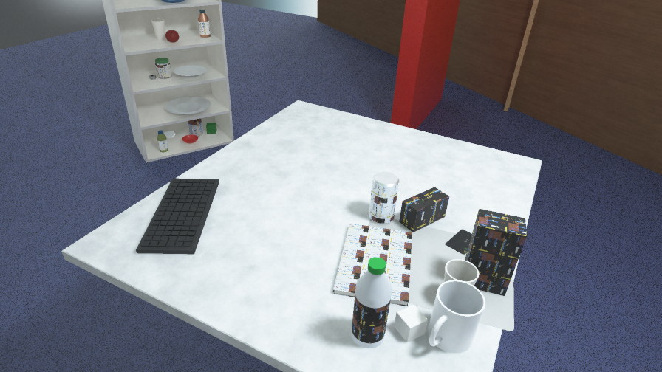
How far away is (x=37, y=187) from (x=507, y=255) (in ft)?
7.819

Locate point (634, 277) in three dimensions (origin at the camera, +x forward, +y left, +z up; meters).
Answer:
(1.940, -1.327, -0.399)

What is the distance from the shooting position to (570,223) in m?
2.249

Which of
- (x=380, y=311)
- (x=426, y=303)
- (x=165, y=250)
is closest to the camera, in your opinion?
(x=380, y=311)

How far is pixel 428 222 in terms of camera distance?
113.3cm

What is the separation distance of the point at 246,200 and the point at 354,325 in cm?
51.9

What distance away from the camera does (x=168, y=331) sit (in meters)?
1.606

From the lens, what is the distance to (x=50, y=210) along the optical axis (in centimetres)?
216.6

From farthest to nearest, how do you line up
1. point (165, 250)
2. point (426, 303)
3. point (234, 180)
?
point (234, 180)
point (165, 250)
point (426, 303)

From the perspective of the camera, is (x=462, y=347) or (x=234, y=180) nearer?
(x=462, y=347)

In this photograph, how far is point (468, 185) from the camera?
1.308 meters

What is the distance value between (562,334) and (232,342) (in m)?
1.365

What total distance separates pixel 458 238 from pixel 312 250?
365mm

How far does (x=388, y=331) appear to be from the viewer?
0.858 m

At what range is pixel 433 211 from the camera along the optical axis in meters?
1.123

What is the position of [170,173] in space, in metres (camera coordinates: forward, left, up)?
(2.486, 0.901, 0.068)

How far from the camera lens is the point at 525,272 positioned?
1936 mm

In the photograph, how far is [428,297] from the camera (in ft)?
3.066

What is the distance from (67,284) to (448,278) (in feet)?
5.188

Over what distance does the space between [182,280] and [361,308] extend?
1.350ft

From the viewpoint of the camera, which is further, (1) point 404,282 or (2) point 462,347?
(1) point 404,282

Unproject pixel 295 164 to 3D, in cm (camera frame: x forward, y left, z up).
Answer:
(137.1, 10.9, 6.7)

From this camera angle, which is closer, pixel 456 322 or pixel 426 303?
pixel 456 322
